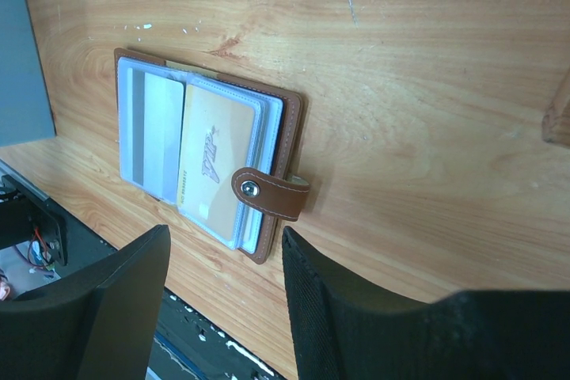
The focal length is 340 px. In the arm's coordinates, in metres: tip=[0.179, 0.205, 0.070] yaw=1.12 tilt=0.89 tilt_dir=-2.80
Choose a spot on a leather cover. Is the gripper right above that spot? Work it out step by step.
Leather cover: pixel (277, 190)
Where the gripper would land: (265, 213)
Error right in the picture: about 0.005 m
Error up in the picture: about 0.012 m
Picture right, in the arm's axes = (cos(yaw), sin(yaw)) = (cos(1.12), sin(1.12)) = (0.436, 0.900)
Picture up, in the arm's axes = (-sin(yaw), cos(yaw)) = (-0.900, 0.436)
Move = error right * picture right + error up * picture up = 0.005 * (0.436, 0.900) + 0.012 * (-0.900, 0.436) = (-0.009, 0.010) m
Goal = tip + move = (0.179, 0.205) + (-0.009, 0.010) = (0.170, 0.215) m
Length of the move = sqrt((-0.009)^2 + 0.010^2) = 0.013 m
Lined up (within 0.02 m)? 0.013 < 0.02, so yes
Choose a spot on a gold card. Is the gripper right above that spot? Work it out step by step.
Gold card: pixel (218, 119)
Where the gripper would land: (265, 213)
Error right in the picture: about -0.041 m
Error up in the picture: about 0.043 m
Picture right, in the arm's axes = (cos(yaw), sin(yaw)) = (cos(1.12), sin(1.12)) = (0.436, 0.900)
Picture up, in the arm's axes = (-sin(yaw), cos(yaw)) = (-0.900, 0.436)
Move = error right * picture right + error up * picture up = -0.041 * (0.436, 0.900) + 0.043 * (-0.900, 0.436) = (-0.057, -0.018) m
Goal = tip + move = (0.179, 0.205) + (-0.057, -0.018) = (0.122, 0.187) m
Length of the move = sqrt((-0.057)^2 + (-0.018)^2) = 0.060 m
Lined up (within 0.02 m)? 0.060 >= 0.02, so no
